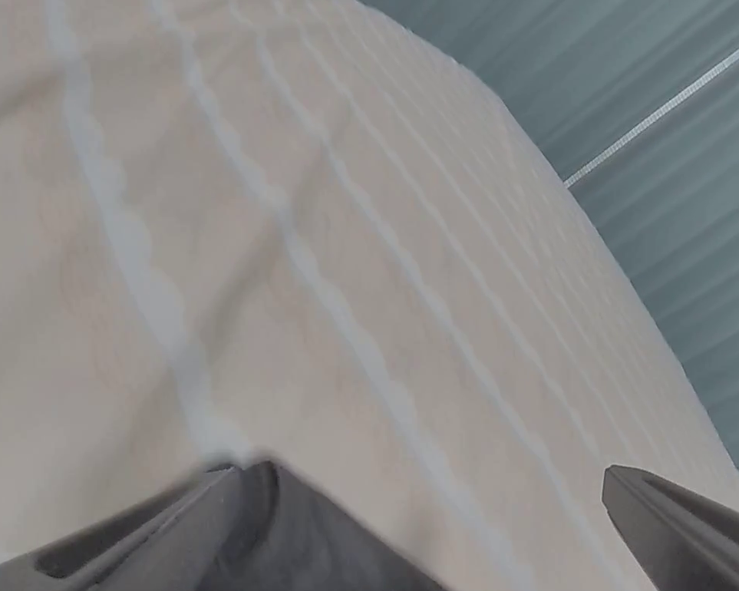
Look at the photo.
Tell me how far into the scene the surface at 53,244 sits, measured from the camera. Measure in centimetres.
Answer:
The depth is 11.3 cm.
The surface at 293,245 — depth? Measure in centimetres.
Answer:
Roughly 18.8 cm from the viewpoint.
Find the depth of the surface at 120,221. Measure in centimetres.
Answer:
Roughly 13.5 cm.
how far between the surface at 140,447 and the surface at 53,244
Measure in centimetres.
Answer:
Roughly 7.1 cm in a straight line.
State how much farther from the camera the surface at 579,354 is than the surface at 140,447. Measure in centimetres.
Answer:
Roughly 25.5 cm.
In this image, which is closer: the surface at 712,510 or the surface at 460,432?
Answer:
The closer one is the surface at 712,510.
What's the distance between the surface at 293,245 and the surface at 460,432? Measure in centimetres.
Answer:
Close to 12.4 cm.
